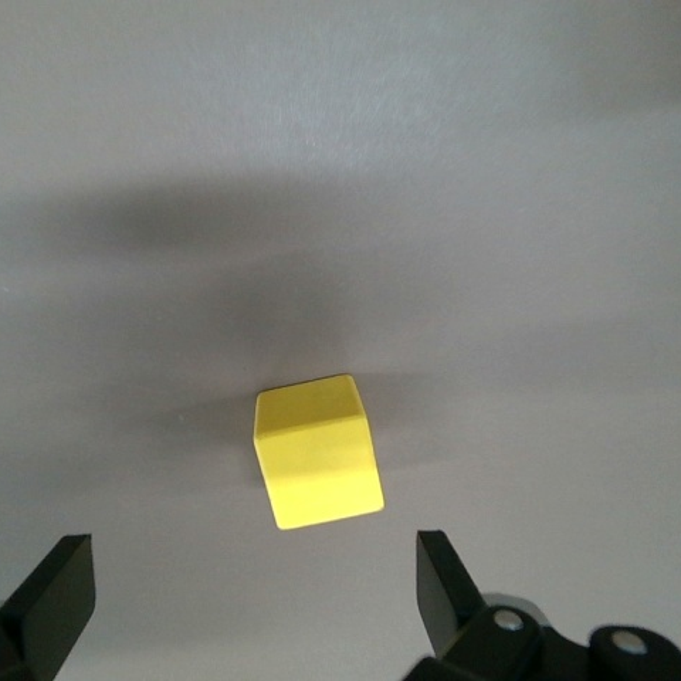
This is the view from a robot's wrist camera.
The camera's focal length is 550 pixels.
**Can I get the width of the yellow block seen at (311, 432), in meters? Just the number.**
0.048

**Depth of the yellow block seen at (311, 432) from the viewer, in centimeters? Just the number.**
23.1

